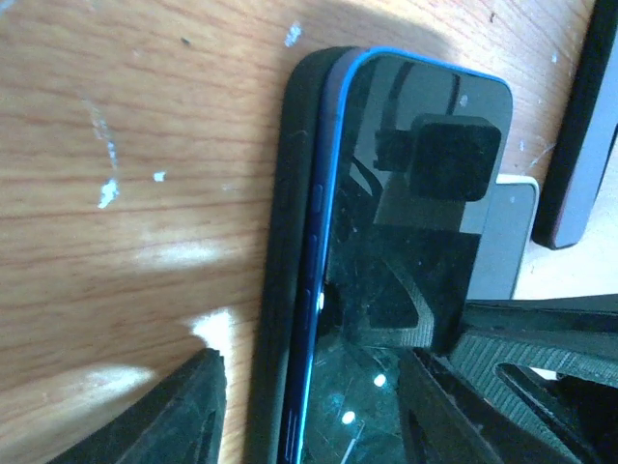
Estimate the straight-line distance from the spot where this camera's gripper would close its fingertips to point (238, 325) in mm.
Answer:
22

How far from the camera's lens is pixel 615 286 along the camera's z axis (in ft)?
1.726

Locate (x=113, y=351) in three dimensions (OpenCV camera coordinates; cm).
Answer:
(-4.0, 2.5, 7.8)

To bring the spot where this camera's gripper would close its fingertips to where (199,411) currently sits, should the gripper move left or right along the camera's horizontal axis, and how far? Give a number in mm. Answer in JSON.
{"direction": "left", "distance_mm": 23}

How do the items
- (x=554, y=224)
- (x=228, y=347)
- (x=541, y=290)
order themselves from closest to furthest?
(x=228, y=347) → (x=554, y=224) → (x=541, y=290)

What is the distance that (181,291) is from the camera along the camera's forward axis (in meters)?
0.085

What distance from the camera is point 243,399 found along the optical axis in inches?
4.21

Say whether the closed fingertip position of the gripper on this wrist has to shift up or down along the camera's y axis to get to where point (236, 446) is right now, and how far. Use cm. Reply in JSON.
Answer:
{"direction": "down", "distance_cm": 2.7}

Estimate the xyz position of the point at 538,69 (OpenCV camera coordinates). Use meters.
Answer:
(0.111, -0.078, 0.178)

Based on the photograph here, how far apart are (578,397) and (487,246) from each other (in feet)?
0.223

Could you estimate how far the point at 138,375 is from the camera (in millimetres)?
84

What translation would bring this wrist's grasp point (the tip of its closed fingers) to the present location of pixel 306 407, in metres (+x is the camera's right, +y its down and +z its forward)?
(-0.001, 0.012, 0.006)

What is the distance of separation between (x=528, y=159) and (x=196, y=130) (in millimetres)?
187

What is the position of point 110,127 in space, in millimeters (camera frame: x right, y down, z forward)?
(-35, -19, 67)

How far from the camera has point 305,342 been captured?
94mm

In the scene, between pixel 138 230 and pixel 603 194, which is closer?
pixel 138 230

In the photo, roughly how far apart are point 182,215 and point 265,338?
0.042 m

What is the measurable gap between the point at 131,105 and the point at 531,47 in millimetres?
177

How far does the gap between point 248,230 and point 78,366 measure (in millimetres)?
45

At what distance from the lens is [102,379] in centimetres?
7.8

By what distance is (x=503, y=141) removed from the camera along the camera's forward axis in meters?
0.116

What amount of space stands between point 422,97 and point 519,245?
0.447 ft

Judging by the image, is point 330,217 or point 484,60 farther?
point 484,60

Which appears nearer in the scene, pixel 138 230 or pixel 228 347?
pixel 138 230

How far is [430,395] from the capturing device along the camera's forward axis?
7.0cm

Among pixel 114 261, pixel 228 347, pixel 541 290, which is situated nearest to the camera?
pixel 114 261

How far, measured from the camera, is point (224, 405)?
96 mm
